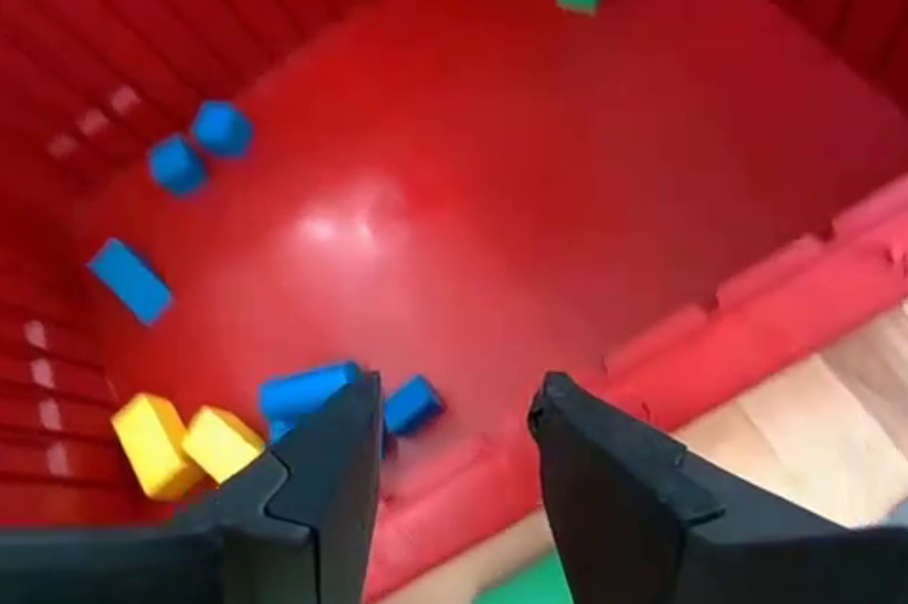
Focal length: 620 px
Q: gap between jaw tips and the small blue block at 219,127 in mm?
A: ~407 mm
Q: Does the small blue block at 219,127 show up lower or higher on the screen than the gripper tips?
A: higher
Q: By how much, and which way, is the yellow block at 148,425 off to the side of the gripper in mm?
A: 185 mm to the left
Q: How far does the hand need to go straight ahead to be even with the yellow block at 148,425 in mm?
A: ~252 mm
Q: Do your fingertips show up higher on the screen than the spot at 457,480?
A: yes
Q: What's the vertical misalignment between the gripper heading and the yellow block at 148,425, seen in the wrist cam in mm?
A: 167 mm down
